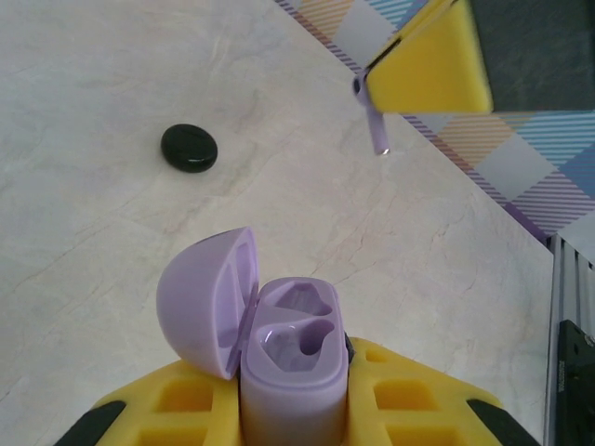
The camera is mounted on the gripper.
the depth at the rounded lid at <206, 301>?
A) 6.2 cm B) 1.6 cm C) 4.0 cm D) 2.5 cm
A)
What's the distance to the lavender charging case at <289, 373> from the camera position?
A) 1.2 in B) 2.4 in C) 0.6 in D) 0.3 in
B)
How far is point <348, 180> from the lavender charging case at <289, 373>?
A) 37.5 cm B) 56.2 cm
A)
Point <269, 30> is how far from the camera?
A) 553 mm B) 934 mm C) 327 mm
A)
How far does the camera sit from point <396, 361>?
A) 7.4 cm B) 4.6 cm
A)
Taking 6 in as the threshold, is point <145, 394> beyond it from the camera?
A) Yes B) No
B)
